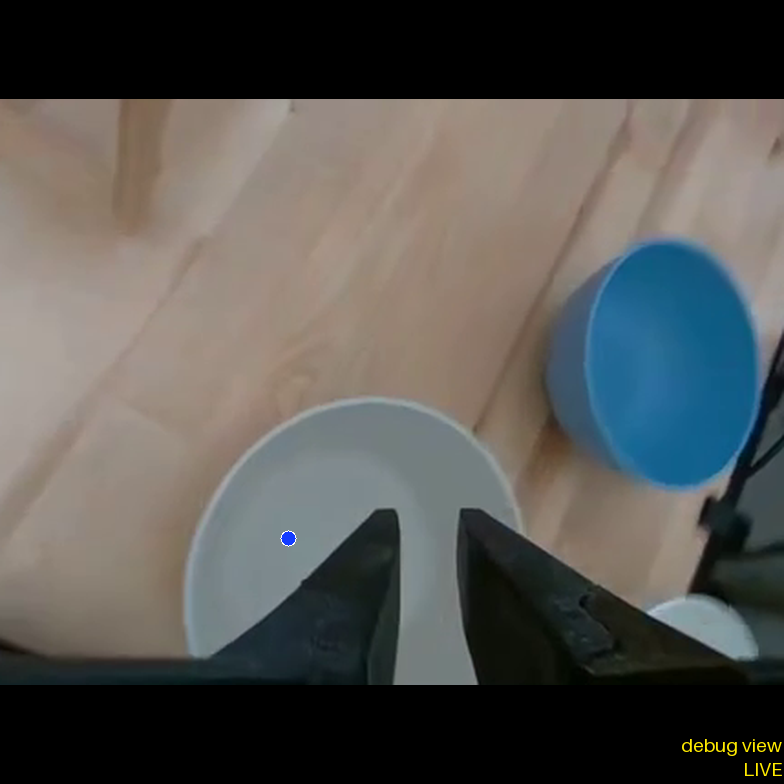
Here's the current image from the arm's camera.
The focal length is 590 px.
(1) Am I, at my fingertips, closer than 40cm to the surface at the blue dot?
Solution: Yep.
